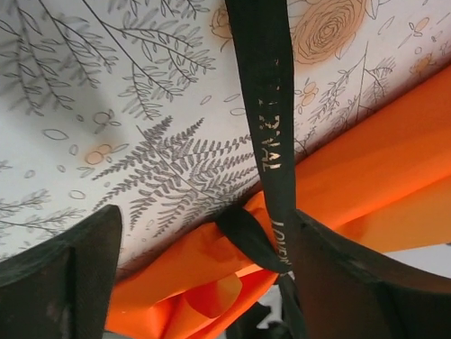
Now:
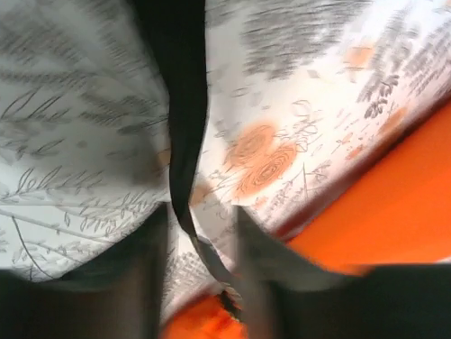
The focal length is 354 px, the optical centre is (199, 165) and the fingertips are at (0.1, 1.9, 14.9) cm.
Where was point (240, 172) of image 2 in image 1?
[298, 6]
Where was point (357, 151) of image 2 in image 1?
[424, 65]
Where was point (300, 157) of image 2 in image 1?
[366, 27]
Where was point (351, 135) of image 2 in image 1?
[426, 23]
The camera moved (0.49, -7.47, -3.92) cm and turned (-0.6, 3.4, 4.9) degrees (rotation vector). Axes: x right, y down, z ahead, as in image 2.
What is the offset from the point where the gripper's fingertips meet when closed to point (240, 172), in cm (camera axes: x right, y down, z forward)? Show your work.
In image 1: (298, 6)
Lens distortion: small
With the camera's turn undone = (298, 6) rotated by (0.6, -3.4, -4.9) degrees = (262, -3)
Parallax in y = -3 - 172 = -175 px
Pixels from centre = -3 - 165 = -168 px
Depth = (focal length · move down - pixels from centre · move ahead) / parallax = (354 · (-7.47) - (-168) · (-3.92)) / (-175) = (-2644.38 - 658.56) / (-175) = -3302.94 / (-175) = 18.9 cm
Right of the camera = (x - centre x) · depth / focal length = (240 - 199) · 18.9 / 354 = 2.2 cm
Down from the camera = (y - centre y) · depth / focal length = (172 - 165) · 18.9 / 354 = 0.4 cm
From the fingertips = (right, down, depth) - fingertips = (2.2, 0.4, 18.9) - (0.1, 1.9, 14.9) = (2.1, -1.5, 4.0) cm
Is that point where the fingertips would close? no
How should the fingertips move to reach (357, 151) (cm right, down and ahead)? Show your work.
In image 1: (424, 65)
Lens distortion: small
With the camera's turn undone = (424, 65) rotated by (0.6, -3.4, -4.9) degrees = (387, 47)
Parallax in y = 47 - 151 = -104 px
Pixels from centre = 47 - 165 = -118 px
Depth = (focal length · move down - pixels from centre · move ahead) / parallax = (354 · (-7.47) - (-118) · (-3.92)) / (-104) = (-2644.38 - 462.56) / (-104) = -3106.94 / (-104) = 29.9 cm
Right of the camera ≈ 13.5 cm
Down from the camera ≈ -1.2 cm
From the fingertips = (right, down, depth) - fingertips = (13.5, -1.2, 29.9) - (0.1, 1.9, 14.9) = (13.4, -3.1, 15.0) cm
Is that point where the fingertips would close? no
